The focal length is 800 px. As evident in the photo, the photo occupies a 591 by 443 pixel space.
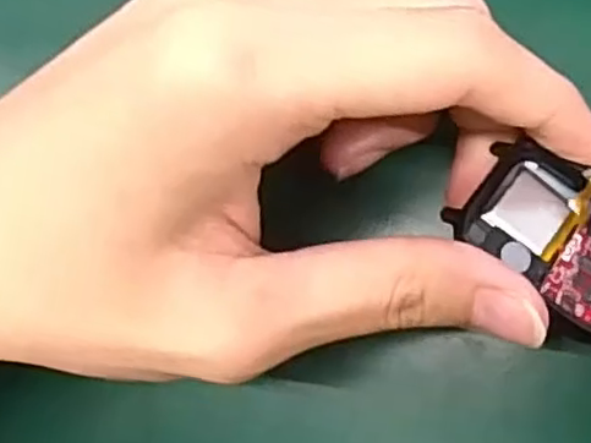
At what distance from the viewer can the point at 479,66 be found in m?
0.152

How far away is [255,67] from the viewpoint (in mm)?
140

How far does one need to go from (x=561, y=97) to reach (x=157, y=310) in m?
0.092

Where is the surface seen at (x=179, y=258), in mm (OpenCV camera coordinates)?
(-21, 7, 161)

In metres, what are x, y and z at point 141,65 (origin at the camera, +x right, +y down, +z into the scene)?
(-0.024, -0.026, 0.144)

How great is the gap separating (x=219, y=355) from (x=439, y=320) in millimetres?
45

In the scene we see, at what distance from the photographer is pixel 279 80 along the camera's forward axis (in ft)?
0.466

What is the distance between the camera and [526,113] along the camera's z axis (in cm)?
15.9

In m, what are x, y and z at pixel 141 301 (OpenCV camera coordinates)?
(-0.028, 0.016, 0.160)

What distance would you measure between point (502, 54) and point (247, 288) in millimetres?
68

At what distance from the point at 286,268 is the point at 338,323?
0.050 feet

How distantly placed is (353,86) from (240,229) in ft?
0.126

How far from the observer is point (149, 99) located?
14.5cm

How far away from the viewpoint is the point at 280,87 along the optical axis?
142 mm

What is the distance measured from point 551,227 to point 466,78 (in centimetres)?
4.4

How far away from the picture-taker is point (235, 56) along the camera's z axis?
0.139m

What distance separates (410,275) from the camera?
159 millimetres

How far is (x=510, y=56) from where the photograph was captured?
154mm
